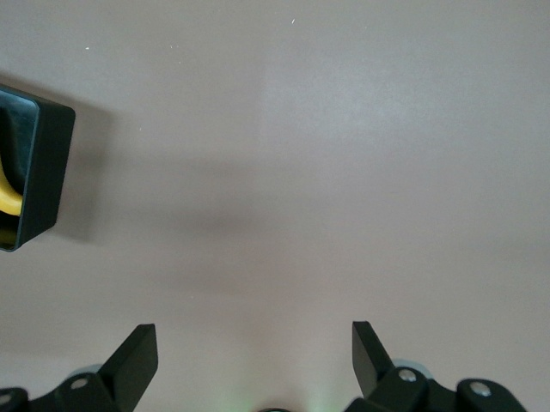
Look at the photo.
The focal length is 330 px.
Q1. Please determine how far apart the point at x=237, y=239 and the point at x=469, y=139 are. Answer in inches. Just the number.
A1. 17.0

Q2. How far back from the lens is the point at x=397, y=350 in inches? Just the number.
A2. 25.6

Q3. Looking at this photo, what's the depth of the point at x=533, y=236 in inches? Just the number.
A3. 23.0

